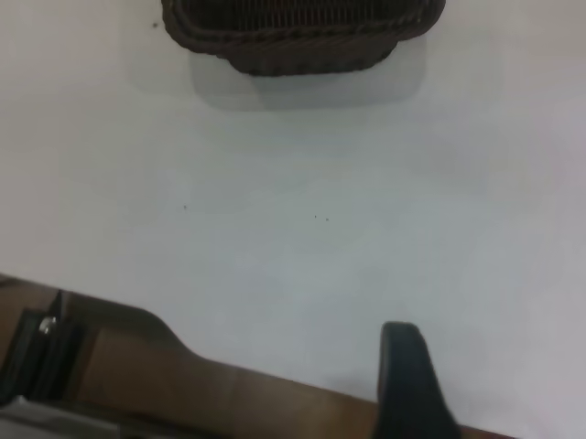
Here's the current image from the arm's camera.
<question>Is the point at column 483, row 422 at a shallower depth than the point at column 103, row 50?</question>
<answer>yes</answer>
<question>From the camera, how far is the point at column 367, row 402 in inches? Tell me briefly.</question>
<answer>Roughly 16.6 inches from the viewpoint.</answer>
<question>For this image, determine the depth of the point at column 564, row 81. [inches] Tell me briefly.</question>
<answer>Roughly 18.8 inches.</answer>
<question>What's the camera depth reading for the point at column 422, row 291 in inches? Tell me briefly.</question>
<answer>Close to 17.2 inches.</answer>
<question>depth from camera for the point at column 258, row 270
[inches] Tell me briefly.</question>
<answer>Estimated at 17.5 inches.</answer>
